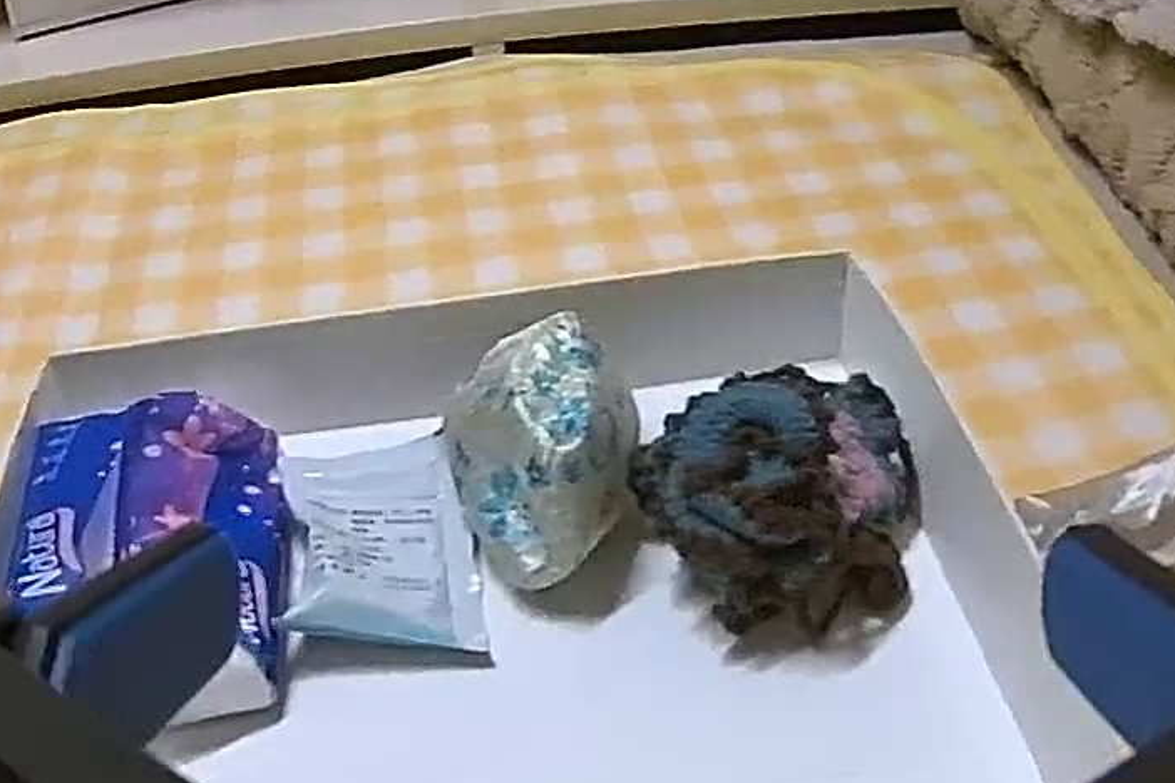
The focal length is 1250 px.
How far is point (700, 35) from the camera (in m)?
0.771
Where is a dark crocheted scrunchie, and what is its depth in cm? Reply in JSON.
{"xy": [775, 514], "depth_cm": 35.8}
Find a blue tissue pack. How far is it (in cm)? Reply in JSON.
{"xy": [121, 506], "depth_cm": 36.2}
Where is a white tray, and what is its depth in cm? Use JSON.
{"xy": [857, 313], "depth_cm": 47.0}
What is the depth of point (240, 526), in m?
0.392
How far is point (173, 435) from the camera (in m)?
0.399
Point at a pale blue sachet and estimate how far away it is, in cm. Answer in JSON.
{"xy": [382, 556], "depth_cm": 39.7}
